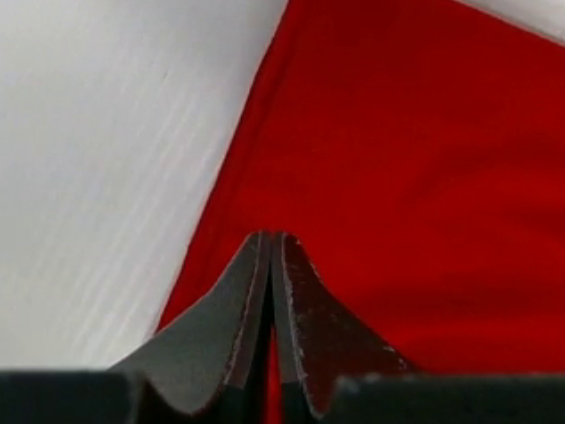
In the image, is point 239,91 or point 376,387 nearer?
point 376,387

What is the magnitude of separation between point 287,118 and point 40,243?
0.302ft

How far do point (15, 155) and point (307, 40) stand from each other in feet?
0.321

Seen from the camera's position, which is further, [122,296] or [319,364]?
[122,296]

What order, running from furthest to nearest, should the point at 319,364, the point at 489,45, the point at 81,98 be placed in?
the point at 81,98 > the point at 489,45 > the point at 319,364

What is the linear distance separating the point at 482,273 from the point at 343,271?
0.130 feet

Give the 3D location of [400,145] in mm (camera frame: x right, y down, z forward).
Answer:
(31, -18, 195)

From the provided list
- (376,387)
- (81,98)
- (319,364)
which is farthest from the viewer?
(81,98)

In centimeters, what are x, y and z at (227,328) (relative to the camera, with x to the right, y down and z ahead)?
(-0.8, 1.6, 9.6)

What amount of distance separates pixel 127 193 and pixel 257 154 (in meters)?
0.043

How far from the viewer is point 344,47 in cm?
18.7

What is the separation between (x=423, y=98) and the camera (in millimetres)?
189

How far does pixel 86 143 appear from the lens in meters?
0.212

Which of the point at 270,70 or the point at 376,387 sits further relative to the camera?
the point at 270,70

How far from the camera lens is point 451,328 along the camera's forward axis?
0.213 m

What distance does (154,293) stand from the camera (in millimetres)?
228

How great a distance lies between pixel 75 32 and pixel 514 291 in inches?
5.70

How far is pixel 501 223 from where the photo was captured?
19.8 centimetres

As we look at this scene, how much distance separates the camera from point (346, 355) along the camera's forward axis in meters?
0.087

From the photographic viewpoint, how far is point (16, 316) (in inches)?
9.44

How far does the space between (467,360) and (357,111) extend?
3.27 inches

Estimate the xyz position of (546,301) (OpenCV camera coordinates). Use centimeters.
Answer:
(7.4, 2.6, 20.4)

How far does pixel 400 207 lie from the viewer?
0.201 meters
